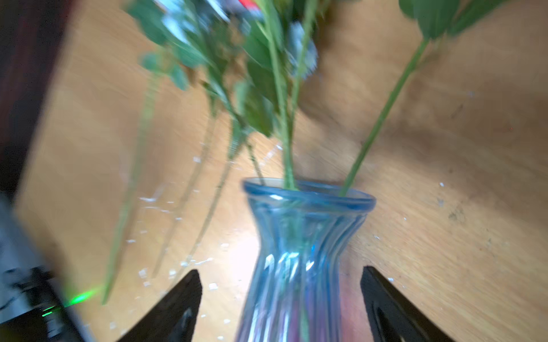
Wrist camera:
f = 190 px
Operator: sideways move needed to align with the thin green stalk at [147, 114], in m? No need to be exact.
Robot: Maybe 0.19 metres left.
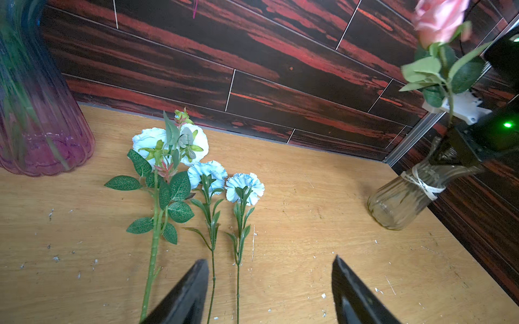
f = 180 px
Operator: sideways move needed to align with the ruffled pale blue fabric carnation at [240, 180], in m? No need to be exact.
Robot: Maybe 0.05 metres left.
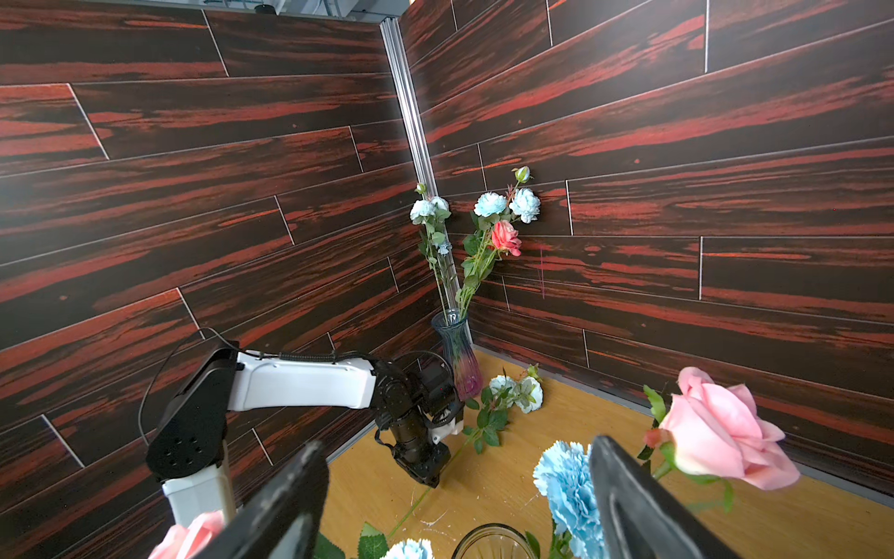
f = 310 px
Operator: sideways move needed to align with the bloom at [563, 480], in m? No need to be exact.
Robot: Maybe 0.08 metres right.
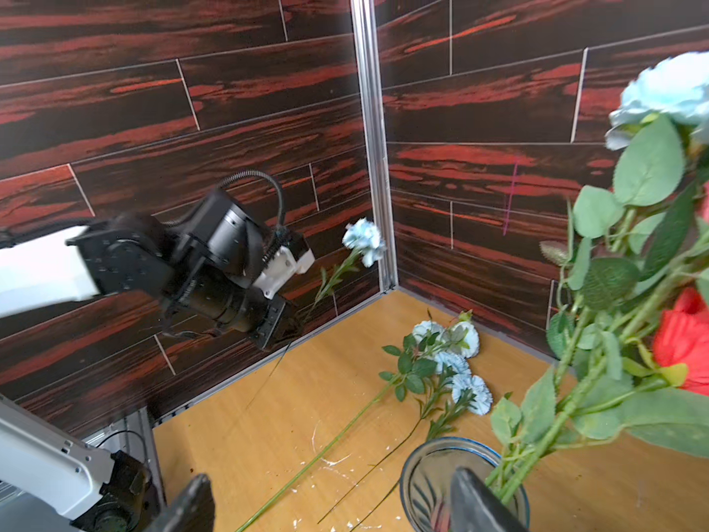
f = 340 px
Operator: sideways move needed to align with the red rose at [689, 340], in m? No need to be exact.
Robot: Maybe 0.21 metres right.
